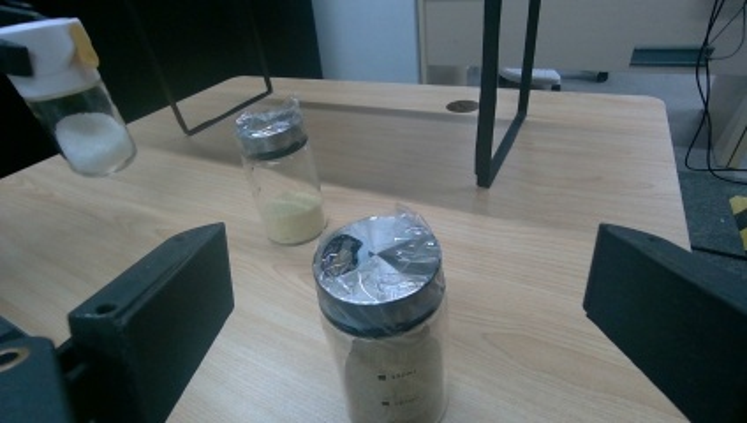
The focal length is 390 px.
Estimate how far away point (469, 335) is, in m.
0.29
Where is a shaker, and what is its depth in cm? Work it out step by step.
Location: (74, 97)
Endpoints: (31, 111), (101, 80)
Size in the image = sqrt((101 - 31)**2 + (111 - 80)**2) = 77 px
Physical size ~ 8.3 cm
Depth = focal length * physical size / size in the image = 390 * 8.3 / 77 = 42.0 cm
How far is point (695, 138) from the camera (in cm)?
165.1
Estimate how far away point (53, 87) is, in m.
0.41
